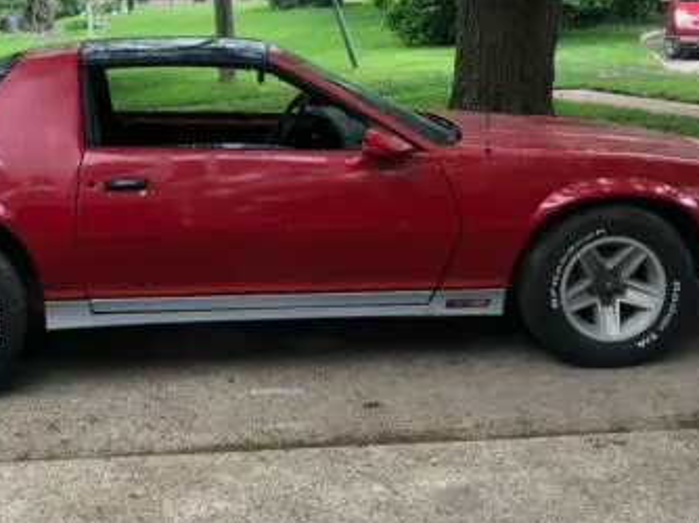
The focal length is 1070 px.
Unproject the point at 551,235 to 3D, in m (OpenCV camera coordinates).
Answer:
(0.82, -0.11, 4.47)

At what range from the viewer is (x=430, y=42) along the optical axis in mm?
27914

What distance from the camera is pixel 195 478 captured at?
3.55 m

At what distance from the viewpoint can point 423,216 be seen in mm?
4325

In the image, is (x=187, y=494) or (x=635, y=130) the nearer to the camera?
(x=187, y=494)

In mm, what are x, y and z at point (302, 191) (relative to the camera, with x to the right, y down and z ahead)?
(-187, -278, 4235)

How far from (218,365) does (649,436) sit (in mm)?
1744

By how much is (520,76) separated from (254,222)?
4.16 meters

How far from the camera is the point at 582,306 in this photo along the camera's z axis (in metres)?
4.55

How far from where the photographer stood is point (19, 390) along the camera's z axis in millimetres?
4308

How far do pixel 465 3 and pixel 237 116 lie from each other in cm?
321

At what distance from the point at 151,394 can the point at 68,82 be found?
1307 mm

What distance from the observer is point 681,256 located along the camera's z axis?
177 inches

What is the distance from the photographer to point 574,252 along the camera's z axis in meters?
4.45

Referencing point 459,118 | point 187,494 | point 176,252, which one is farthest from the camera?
point 459,118

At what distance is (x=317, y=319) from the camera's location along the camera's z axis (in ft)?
15.9

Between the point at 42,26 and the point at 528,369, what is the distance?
153 ft

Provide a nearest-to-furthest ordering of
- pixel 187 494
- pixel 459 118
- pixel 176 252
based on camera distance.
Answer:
pixel 187 494, pixel 176 252, pixel 459 118

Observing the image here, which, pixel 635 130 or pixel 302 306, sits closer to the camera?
pixel 302 306

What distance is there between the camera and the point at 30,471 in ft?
11.8

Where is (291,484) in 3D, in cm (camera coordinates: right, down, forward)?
(-19, 72, 351)

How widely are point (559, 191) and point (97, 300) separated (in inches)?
75.2
